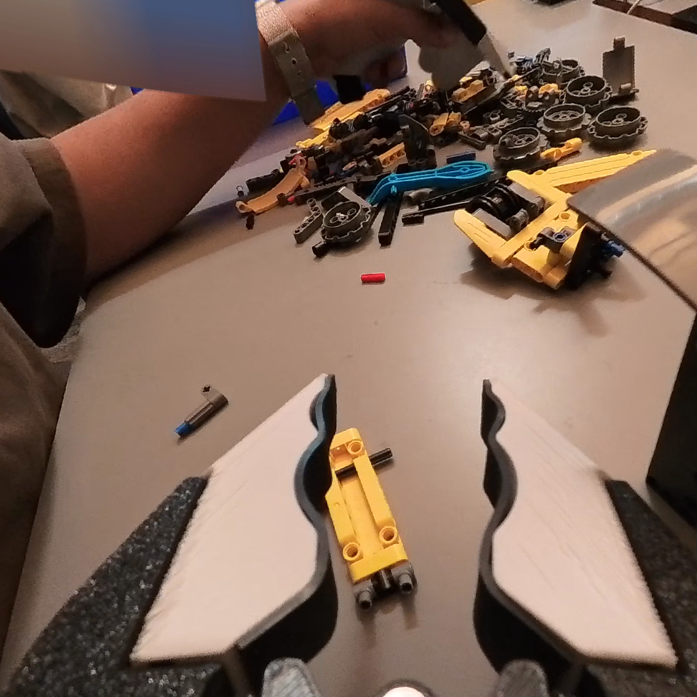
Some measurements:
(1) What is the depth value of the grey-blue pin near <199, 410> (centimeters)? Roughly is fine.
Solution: Roughly 27 centimeters.
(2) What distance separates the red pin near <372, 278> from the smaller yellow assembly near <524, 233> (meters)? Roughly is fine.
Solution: About 0.10 meters apart.
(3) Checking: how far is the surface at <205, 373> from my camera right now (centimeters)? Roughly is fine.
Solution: It's 30 centimeters away.
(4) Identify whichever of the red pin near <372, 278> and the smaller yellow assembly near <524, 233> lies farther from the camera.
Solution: the red pin
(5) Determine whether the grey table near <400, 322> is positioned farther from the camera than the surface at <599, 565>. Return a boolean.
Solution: true
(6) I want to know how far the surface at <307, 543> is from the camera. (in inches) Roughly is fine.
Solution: It's roughly 3 inches from the lens.
